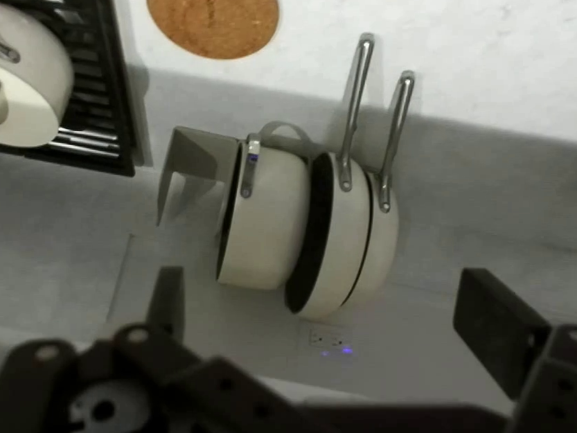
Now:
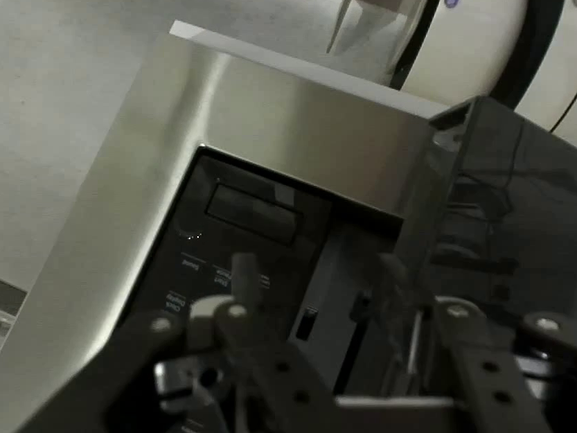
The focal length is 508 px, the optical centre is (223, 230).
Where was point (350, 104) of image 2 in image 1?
hidden
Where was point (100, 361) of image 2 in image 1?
on the gripper
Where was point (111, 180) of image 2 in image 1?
out of view
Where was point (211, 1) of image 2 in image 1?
[40, 185]
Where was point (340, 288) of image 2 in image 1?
out of view
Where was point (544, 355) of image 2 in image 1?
on the gripper
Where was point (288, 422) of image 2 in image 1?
on the gripper
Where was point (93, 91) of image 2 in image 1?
out of view
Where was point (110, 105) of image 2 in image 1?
out of view
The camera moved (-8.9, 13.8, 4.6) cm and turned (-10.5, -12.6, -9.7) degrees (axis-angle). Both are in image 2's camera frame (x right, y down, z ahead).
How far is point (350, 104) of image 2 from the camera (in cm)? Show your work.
Match in image 1: hidden, so can't triangulate
Depth ≈ 36.9 cm
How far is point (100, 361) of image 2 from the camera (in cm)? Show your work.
Match in image 1: it moves with the camera, so can't triangulate
Depth ≈ 10.5 cm
